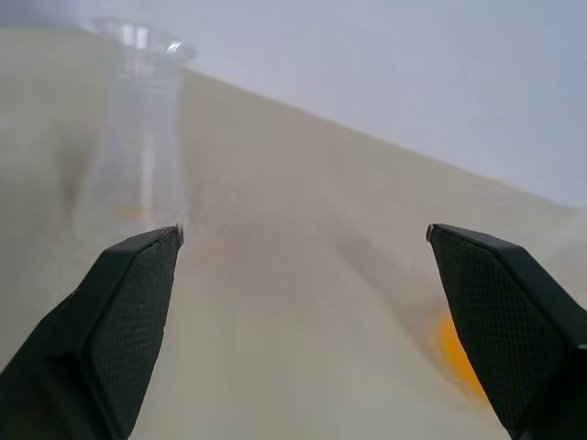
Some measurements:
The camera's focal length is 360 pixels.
How long would a straight line from the point at column 526, row 283 to the point at column 116, row 397 be, in centimeters? Digits only. Answer: 7.6
Depth-wise, which is further back, the point at column 152, row 252 or the point at column 73, row 304? Answer: point at column 152, row 252
Estimate the distance from the camera to the point at column 526, row 283. (Unit: centimeters) Digits only. Answer: 6.6
Depth to the point at column 500, row 281, please. (Unit: centimeters) Digits only. Answer: 7.0
